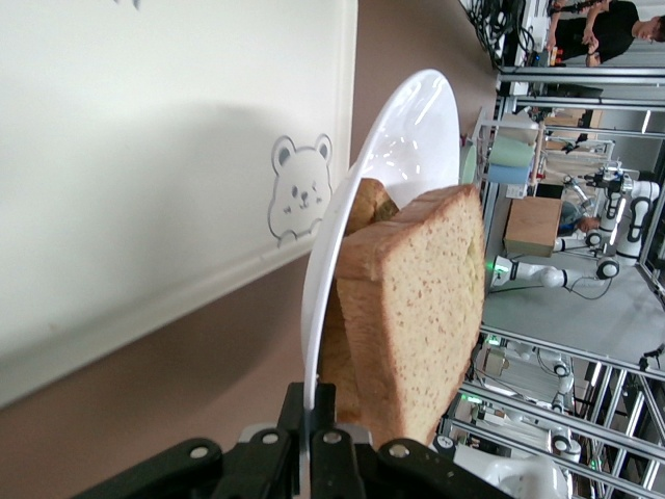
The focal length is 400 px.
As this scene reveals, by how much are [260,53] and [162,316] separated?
206 mm

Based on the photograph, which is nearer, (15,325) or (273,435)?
(273,435)

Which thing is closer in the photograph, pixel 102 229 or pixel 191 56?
pixel 102 229

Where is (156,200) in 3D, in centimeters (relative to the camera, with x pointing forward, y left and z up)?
(24.7, 11.1, 3.3)

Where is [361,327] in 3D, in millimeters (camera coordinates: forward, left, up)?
(156, -10, -29)

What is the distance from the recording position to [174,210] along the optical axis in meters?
0.261

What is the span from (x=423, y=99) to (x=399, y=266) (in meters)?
0.104

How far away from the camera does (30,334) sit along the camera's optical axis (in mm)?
197

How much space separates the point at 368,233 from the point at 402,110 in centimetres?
8.0

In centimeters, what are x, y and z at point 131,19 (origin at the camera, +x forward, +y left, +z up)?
(21.2, 10.9, 12.5)

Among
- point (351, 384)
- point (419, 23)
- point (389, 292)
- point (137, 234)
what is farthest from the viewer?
point (419, 23)

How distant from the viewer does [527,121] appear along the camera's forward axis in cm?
110.6

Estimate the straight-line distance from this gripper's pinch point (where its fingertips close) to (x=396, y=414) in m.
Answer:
0.035

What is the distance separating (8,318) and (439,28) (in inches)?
28.34

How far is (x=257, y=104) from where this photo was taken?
12.28 inches

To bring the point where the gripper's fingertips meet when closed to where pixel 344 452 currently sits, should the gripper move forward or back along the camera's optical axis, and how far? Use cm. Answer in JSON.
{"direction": "back", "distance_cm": 5.6}

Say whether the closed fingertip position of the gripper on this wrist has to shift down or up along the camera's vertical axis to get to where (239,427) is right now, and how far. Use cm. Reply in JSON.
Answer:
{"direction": "down", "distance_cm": 9.9}

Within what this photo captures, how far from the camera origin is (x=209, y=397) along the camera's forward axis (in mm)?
326

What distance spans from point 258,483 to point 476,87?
113.8 cm

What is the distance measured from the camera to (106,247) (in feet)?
0.734

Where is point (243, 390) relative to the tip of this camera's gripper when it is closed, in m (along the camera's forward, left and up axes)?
(0.204, 0.074, -0.063)

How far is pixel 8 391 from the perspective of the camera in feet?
0.629

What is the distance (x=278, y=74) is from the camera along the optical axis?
0.328 m

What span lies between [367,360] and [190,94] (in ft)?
0.664

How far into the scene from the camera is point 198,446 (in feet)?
0.363

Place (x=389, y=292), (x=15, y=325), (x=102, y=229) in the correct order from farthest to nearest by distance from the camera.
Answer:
(x=102, y=229)
(x=15, y=325)
(x=389, y=292)

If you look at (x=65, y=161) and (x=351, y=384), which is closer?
(x=351, y=384)
